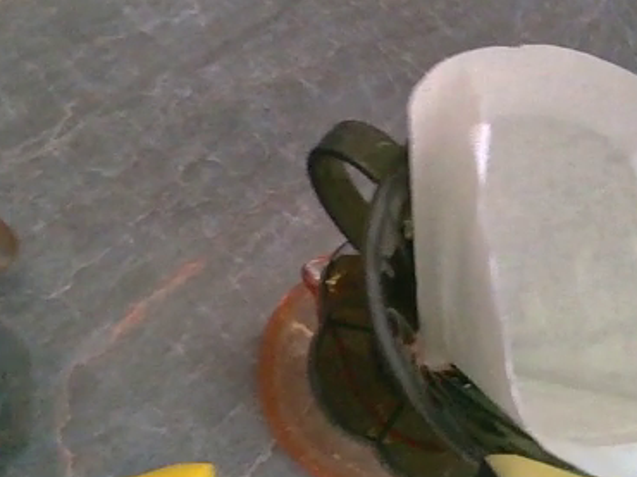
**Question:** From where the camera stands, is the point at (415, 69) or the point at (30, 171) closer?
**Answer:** The point at (30, 171)

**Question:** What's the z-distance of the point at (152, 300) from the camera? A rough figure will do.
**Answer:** 305 mm

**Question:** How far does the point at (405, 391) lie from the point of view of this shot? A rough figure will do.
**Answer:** 147 mm

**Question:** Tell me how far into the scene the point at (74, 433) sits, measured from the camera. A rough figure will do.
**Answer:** 279 mm

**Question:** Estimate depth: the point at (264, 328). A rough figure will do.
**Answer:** 314 mm

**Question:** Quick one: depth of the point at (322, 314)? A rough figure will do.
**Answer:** 229 mm

